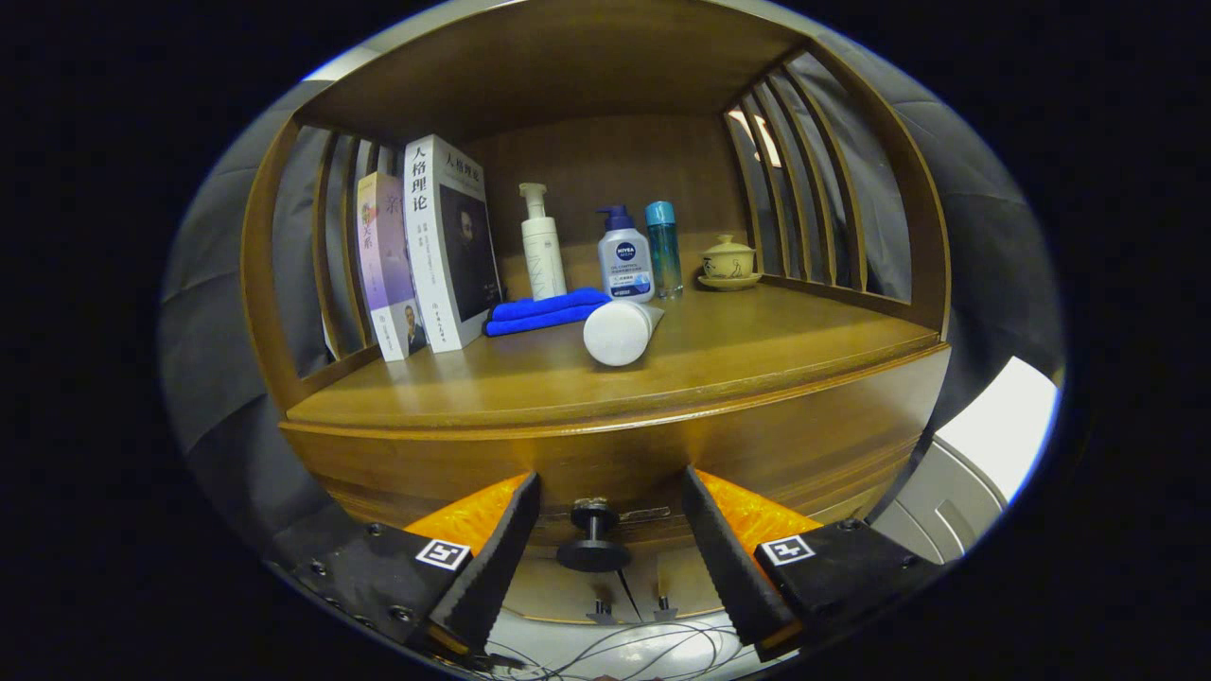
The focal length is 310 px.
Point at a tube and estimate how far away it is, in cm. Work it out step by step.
Location: (621, 331)
Edges: (588, 316), (648, 344)
Span in the image = sqrt((648 - 588)**2 + (344 - 316)**2) = 66 px
Physical span ~ 3.7 cm
Distance = focal length * physical span / span in the image = 310 * 3.7 / 66 = 17.4 cm
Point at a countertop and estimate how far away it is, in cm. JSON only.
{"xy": [757, 360], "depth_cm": 15.9}
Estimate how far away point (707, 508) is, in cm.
10.3
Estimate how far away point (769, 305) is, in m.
0.28
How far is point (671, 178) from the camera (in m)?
0.41
